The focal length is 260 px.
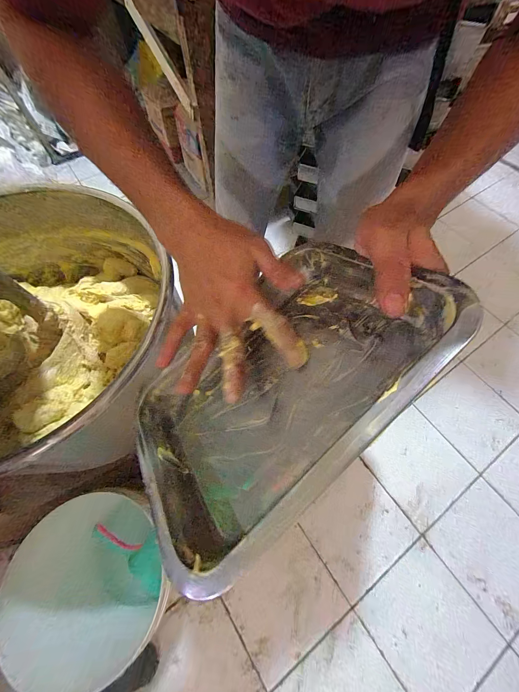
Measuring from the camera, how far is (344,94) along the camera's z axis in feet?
1.314

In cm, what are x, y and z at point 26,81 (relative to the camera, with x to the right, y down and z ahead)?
(-125.5, -142.7, 139.2)

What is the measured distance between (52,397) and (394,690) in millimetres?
1067

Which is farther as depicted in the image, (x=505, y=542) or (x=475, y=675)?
(x=505, y=542)

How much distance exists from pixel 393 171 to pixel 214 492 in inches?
23.37

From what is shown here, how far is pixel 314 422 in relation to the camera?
0.198 m

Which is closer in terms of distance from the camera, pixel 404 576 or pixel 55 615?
pixel 55 615

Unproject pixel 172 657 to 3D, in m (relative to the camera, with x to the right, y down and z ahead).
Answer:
(-0.235, 0.836, 0.693)

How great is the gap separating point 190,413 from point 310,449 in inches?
5.17

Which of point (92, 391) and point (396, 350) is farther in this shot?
point (92, 391)

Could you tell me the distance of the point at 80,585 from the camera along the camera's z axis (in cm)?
65.0

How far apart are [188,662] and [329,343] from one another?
1003 millimetres

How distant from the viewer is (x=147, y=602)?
0.687m

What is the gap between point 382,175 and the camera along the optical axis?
1.577 ft

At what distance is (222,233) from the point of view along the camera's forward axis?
9.74 inches

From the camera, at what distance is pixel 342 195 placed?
1.660ft

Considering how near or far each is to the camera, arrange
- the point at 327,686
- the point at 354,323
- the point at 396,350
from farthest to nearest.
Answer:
the point at 327,686 → the point at 354,323 → the point at 396,350

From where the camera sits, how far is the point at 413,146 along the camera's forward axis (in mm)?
450

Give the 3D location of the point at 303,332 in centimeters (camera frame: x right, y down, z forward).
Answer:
(4.3, -1.3, 25.0)

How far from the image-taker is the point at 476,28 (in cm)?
31.0

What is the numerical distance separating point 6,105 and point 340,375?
2.189m

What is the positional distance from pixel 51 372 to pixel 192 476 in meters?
0.445

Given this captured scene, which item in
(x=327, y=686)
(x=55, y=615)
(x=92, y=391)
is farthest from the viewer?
(x=327, y=686)
